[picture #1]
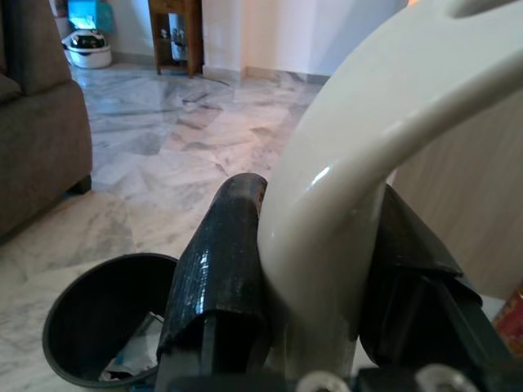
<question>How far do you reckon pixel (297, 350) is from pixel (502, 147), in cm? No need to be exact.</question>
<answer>94 centimetres</answer>
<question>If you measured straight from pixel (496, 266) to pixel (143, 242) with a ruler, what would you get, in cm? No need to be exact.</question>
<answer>111 centimetres</answer>
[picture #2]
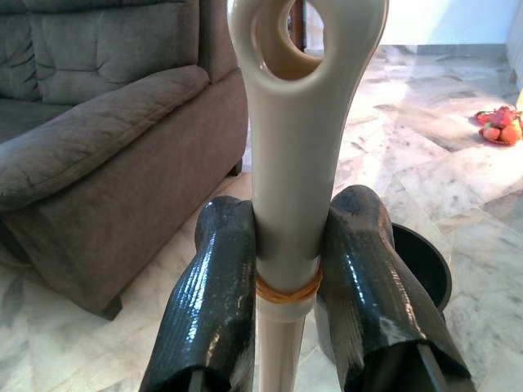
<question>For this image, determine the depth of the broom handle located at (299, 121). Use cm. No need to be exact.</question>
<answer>7 centimetres</answer>
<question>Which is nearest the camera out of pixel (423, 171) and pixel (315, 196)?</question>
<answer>Pixel (315, 196)</answer>
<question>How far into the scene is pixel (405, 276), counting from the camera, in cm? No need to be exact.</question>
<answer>6 centimetres</answer>
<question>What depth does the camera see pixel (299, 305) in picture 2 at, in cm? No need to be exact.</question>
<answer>11 centimetres</answer>
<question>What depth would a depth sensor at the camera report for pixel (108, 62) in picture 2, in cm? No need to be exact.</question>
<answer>108 centimetres</answer>
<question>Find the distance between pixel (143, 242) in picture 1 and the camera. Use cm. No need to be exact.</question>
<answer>116 centimetres</answer>
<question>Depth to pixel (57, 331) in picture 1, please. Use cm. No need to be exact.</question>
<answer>62 centimetres</answer>
